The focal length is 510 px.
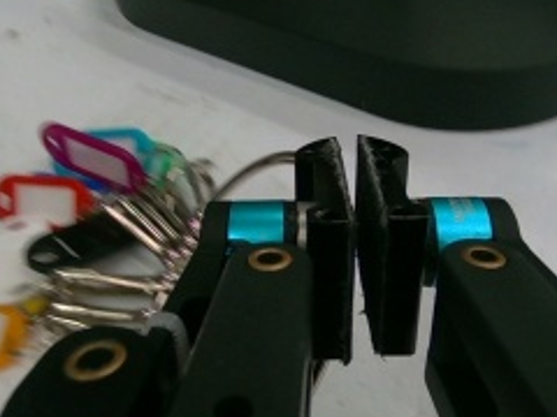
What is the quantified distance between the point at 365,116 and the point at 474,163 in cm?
4.9

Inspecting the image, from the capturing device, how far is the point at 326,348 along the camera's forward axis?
0.09 meters

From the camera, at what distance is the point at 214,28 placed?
235 mm

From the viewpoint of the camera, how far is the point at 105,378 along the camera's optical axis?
0.183ft

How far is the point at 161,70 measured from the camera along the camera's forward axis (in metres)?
0.25

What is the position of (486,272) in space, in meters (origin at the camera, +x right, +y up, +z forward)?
(0.030, -0.009, 0.070)

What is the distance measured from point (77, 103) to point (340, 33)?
13.1cm

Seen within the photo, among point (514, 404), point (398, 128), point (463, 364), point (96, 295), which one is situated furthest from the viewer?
point (398, 128)

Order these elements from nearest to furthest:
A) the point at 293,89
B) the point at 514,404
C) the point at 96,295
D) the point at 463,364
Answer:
the point at 514,404 → the point at 463,364 → the point at 96,295 → the point at 293,89

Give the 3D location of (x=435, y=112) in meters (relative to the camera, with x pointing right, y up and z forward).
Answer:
(0.060, 0.037, 0.188)

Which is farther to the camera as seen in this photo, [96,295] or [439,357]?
[96,295]

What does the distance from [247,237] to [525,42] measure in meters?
0.19

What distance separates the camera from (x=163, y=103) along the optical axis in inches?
9.29

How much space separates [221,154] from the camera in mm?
208

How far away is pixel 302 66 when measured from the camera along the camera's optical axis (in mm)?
212

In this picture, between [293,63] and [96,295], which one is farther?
[293,63]

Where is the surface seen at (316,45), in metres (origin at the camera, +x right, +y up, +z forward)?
(0.015, 0.064, 0.197)

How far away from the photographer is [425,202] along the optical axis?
3.58 inches

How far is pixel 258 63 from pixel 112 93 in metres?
0.07

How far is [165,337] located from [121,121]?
0.19 meters

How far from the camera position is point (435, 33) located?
233 mm

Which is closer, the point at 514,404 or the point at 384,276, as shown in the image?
the point at 514,404

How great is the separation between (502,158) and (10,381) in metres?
0.18
